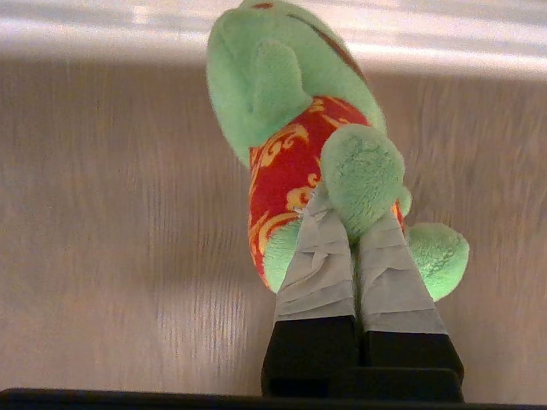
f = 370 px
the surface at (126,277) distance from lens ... 20 inches.
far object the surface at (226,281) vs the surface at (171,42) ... The surface at (226,281).
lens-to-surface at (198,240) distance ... 21 inches.
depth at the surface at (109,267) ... 20 inches.
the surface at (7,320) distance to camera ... 19 inches.
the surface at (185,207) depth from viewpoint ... 20 inches.
